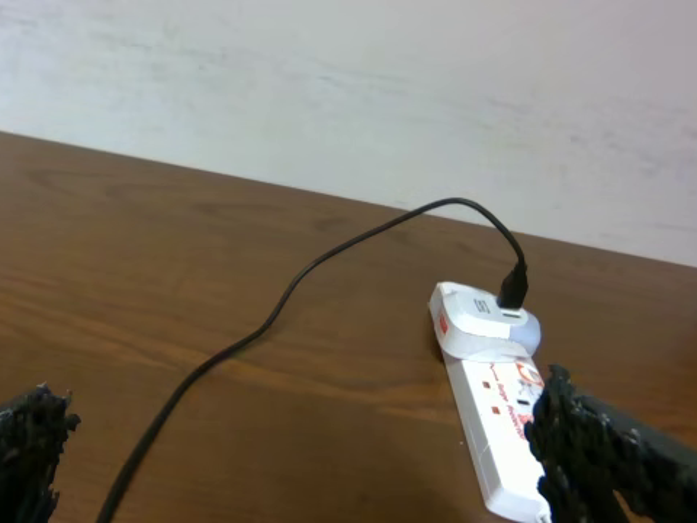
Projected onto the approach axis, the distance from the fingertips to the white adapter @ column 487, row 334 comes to 0.21 meters.
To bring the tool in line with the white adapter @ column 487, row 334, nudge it right.
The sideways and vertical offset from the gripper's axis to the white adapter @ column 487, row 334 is 0.14 meters to the right and 0.11 meters down.
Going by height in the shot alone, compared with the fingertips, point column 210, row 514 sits lower.
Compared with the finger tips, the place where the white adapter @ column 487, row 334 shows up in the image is higher.
